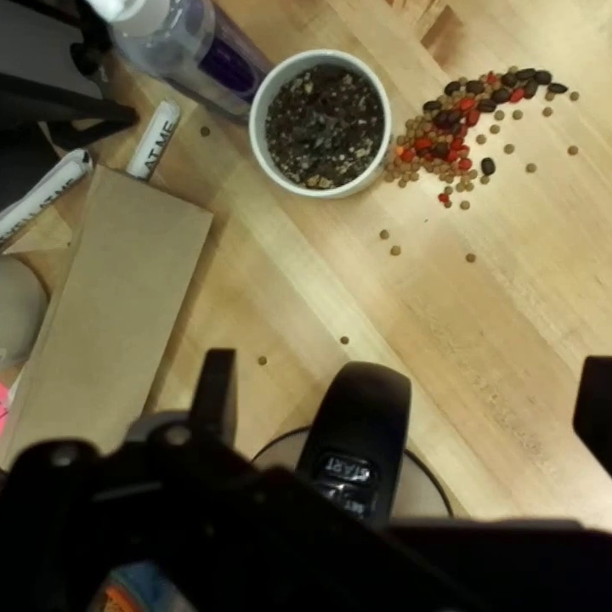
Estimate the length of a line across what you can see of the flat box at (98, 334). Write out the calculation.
Actual size ≈ 8.5 cm
Opposite edges: (46, 315), (162, 359)
Size in pixels = √((162 − 46)² + (359 − 315)²) = 124 px
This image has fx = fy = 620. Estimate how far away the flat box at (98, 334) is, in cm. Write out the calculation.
Distance from the camera = focal length × actual size / size in pixels = 620 × 8.5 / 124 = 42.5 cm
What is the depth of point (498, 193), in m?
0.385
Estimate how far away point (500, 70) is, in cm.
37.8
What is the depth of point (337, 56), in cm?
34.2
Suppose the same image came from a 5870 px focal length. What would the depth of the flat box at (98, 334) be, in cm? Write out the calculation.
Distance from the camera = focal length × actual size / size in pixels = 5870 × 8.5 / 124 = 402.4 cm
